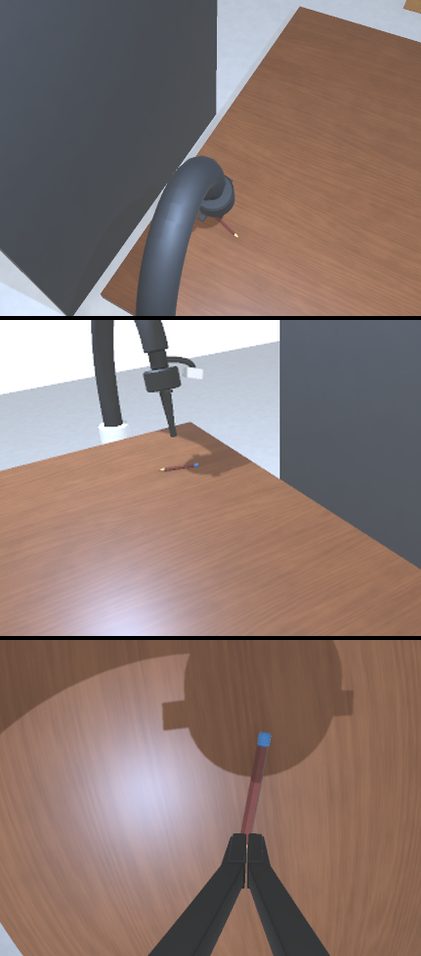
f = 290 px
1. is the point at (113, 704) more distant from the lens than the point at (346, 833)
no
2. is the point at (97, 896) more distant from the lens than the pencil at (255, 782)
yes
3. is the point at (246, 671) more distant from the lens than the point at (336, 786)
no
4. Camera-to-point at (293, 703) range?
19.1 centimetres
